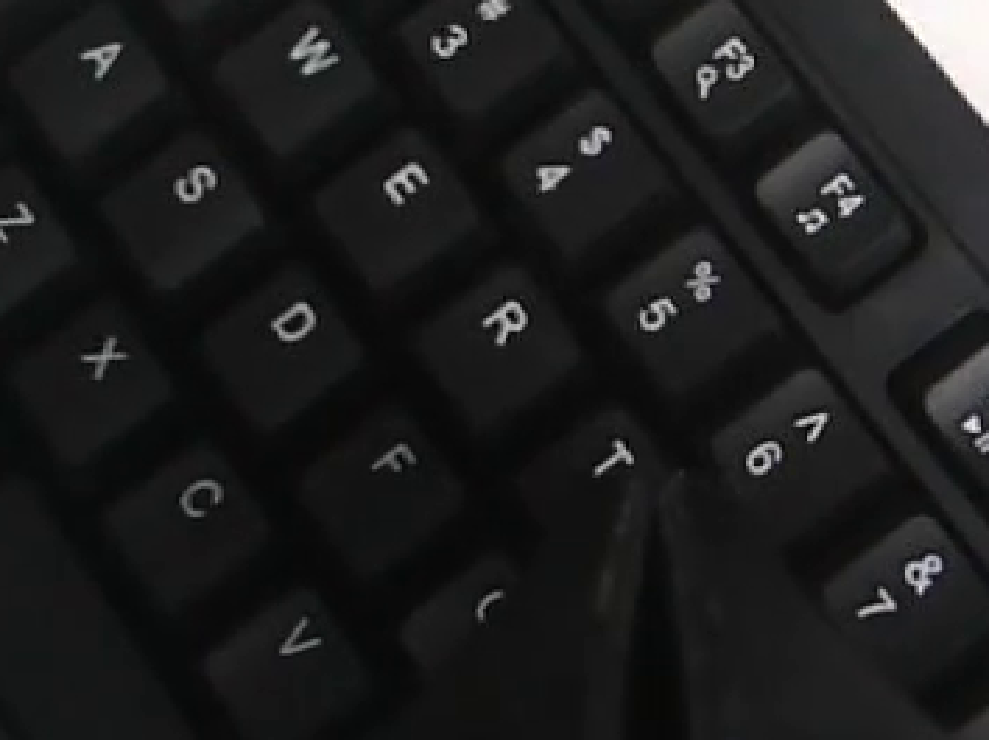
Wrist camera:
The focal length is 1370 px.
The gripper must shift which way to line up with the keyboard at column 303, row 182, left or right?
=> left
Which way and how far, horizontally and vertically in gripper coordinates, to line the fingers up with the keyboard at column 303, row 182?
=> 1.5 inches to the left, 1.1 inches up
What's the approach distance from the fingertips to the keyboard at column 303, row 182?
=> 1.8 inches
